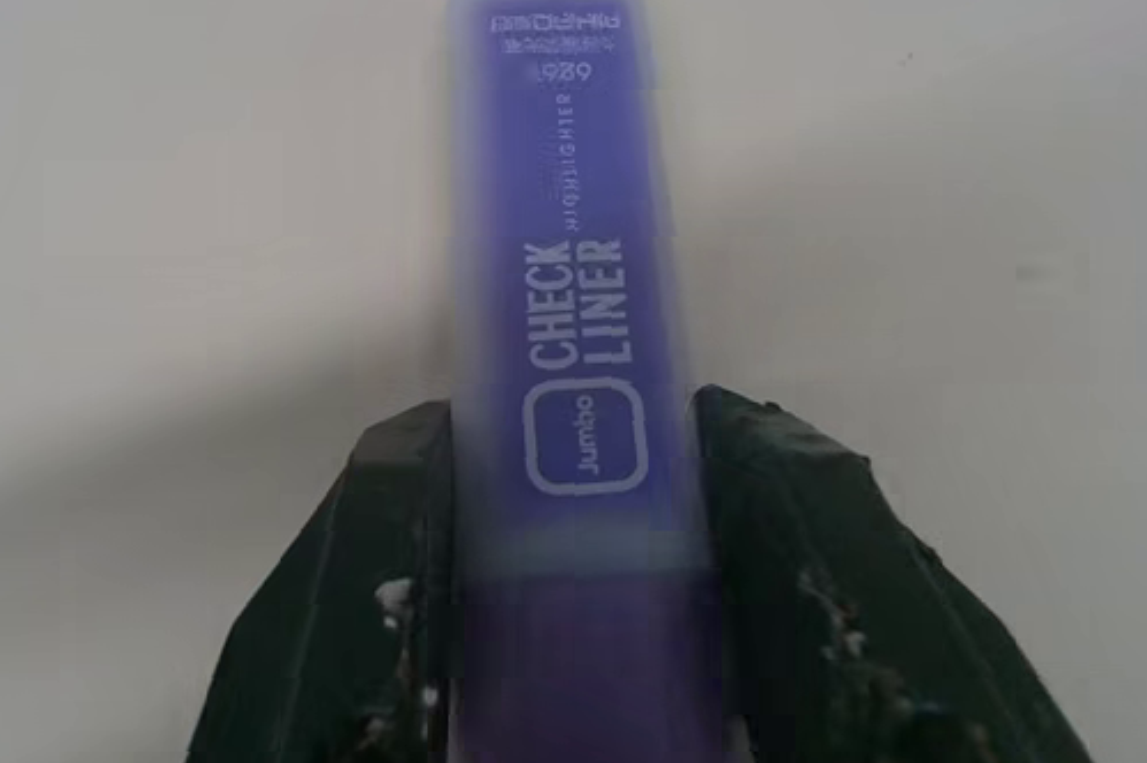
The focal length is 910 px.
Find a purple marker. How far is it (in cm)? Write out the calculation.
Position in the image: (589, 658)
Opposite edges: (455, 427), (683, 424)
Size in pixels = √((683 - 455)² + (427 - 424)²) = 228 px
Physical size ≈ 2.2 cm
Depth = focal length · physical size / size in pixels = 910 · 2.2 / 228 = 8.8 cm
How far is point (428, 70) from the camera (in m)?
0.125
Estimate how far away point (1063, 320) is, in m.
0.107
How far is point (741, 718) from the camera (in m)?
0.081
